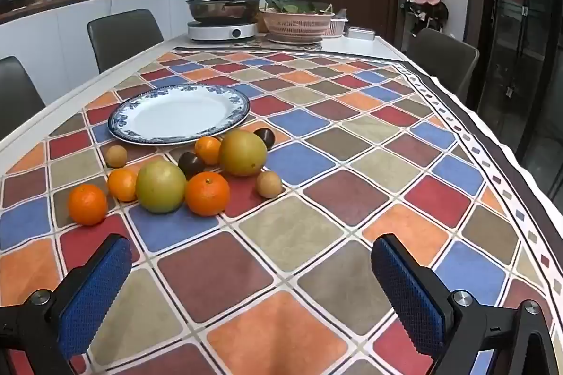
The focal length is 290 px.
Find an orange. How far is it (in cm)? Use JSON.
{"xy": [206, 193], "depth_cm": 24.3}
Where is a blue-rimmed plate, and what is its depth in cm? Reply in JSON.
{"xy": [185, 112], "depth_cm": 44.1}
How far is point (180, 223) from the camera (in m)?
0.248
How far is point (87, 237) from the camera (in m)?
0.226
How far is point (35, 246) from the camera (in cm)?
20.8
